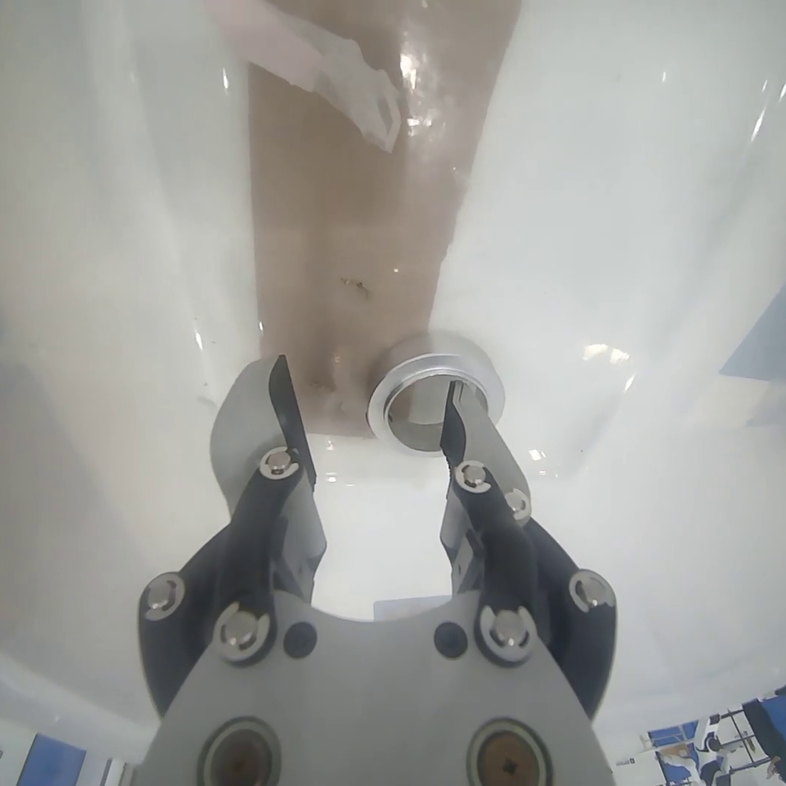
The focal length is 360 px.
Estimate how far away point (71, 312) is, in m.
0.115
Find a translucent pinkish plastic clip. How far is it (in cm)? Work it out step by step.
Position in the image: (337, 82)
Edges: (291, 83), (325, 30)
Span in pixels = √((325 − 291)² + (83 − 30)²) = 63 px
Real span ≈ 1.4 cm
Distance = focal length × real span ÷ span in pixels = 360 × 1.4 ÷ 63 = 8.0 cm
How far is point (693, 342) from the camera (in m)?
0.130
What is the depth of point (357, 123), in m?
0.088
